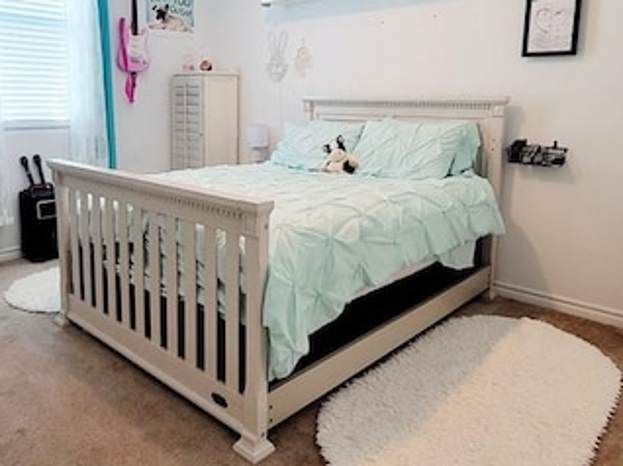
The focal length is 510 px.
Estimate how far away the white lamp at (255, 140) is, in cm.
417.4
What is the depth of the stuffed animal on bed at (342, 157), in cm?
309.8
